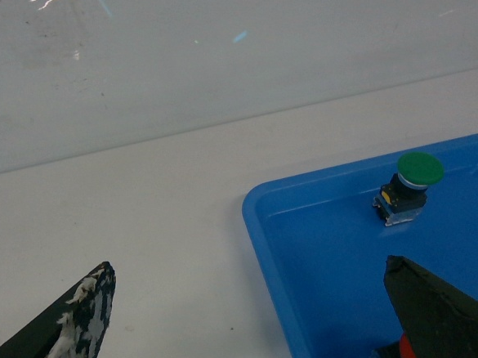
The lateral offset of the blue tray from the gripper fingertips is 91 mm right.
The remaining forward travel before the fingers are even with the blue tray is 189 mm.
